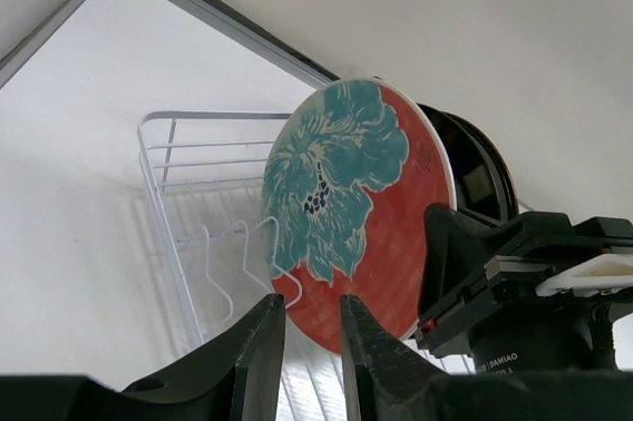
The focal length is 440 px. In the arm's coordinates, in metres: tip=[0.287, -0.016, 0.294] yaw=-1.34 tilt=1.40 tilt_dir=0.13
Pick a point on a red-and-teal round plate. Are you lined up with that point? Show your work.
Red-and-teal round plate: at (358, 166)
Spot straight below the gripper: (168, 409)
Offset right in the picture ≈ 0.080 m
Offset up in the picture ≈ 0.152 m
Picture right, in the arm's axes = (cos(yaw), sin(yaw)) = (cos(-1.34), sin(-1.34)) = (0.229, -0.973)
Picture up, in the arm's axes = (-sin(yaw), cos(yaw)) = (0.973, 0.229)
Move = offset right · picture right + offset up · picture up = 0.080 · (0.229, -0.973) + 0.152 · (0.973, 0.229) = (0.166, -0.043) m
New position = tip + move = (0.287, -0.016) + (0.166, -0.043) = (0.453, -0.059) m
Length of the move = √(0.166² + (-0.043)²) = 0.171 m
Lined up (within 0.02 m)? 0.171 ≥ 0.02, so no
